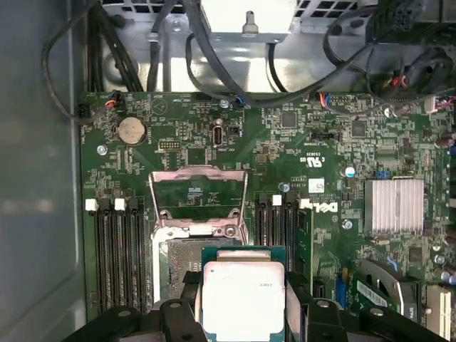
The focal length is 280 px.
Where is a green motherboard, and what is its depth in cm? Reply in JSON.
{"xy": [312, 178], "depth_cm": 23.0}
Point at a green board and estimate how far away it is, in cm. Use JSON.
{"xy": [296, 146], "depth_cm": 22.8}
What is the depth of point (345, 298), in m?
0.224
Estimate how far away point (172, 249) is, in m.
0.221
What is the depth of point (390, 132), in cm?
23.3
